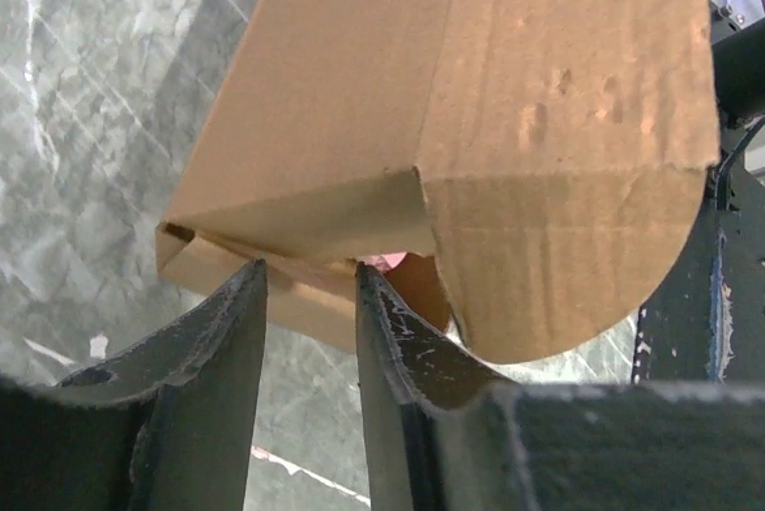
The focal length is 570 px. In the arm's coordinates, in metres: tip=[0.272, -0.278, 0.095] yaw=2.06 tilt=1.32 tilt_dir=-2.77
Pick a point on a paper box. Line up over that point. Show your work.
Paper box: at (464, 115)
Spot straight below the gripper: (311, 273)
Offset right in the picture ≈ 0.005 m
Offset up in the picture ≈ 0.016 m
Picture right, in the arm's axes = (cos(yaw), sin(yaw)) = (cos(2.06), sin(2.06)) = (-0.470, 0.883)
Picture up, in the arm's axes = (-sin(yaw), cos(yaw)) = (-0.883, -0.470)
Move = offset right × picture right + offset up × picture up = 0.005 × (-0.470, 0.883) + 0.016 × (-0.883, -0.470) = (-0.016, -0.003) m
Target = tip + move = (0.272, -0.278) + (-0.016, -0.003) = (0.256, -0.281) m
Distance to move = √((-0.016)² + (-0.003)²) = 0.016 m
Lined up to begin with (within 0.02 m)? 0.016 < 0.02, so yes
